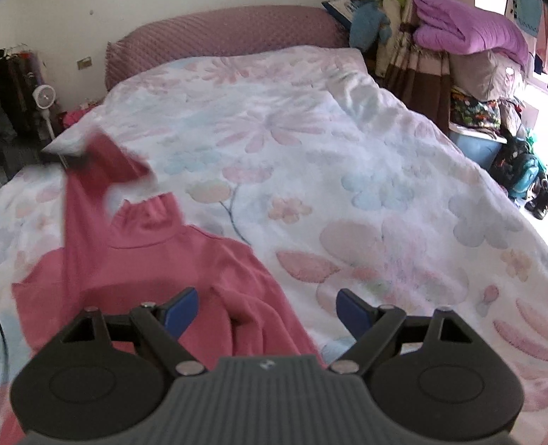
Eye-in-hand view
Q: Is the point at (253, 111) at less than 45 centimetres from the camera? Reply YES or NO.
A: NO
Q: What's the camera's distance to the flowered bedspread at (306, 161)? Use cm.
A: The camera is 61.4 centimetres from the flowered bedspread at (306, 161).
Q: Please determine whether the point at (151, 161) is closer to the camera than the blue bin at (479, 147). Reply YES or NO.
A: YES
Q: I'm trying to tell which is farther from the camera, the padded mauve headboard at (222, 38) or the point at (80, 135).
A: The padded mauve headboard at (222, 38) is more distant.
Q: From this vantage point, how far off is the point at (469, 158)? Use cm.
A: That's 130.9 centimetres.
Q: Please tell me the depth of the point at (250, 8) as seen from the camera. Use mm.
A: The depth is 1446 millimetres.
